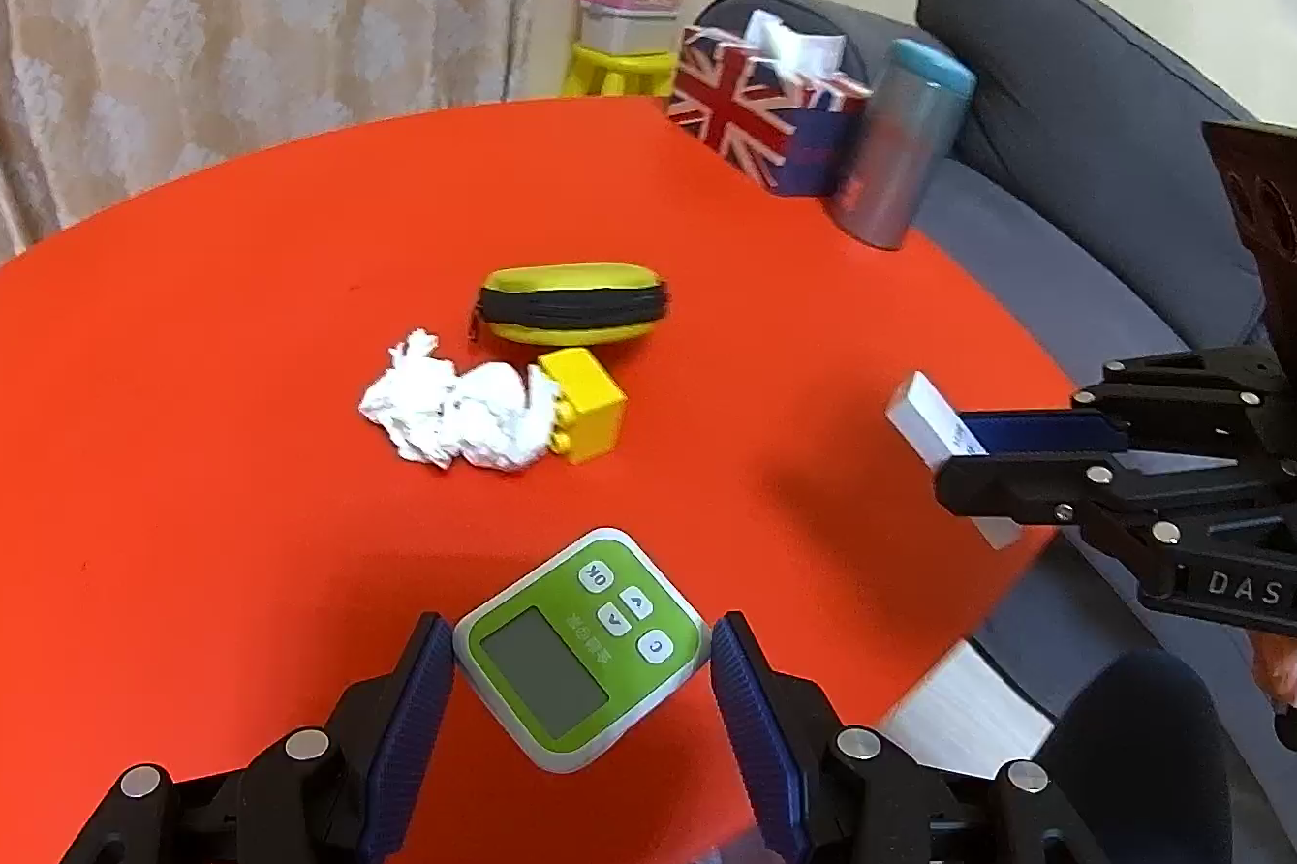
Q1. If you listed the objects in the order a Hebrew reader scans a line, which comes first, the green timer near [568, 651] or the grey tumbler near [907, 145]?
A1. the grey tumbler

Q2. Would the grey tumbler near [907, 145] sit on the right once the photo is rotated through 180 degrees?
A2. no

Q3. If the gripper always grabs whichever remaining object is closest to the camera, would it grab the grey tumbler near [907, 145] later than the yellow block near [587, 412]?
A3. yes

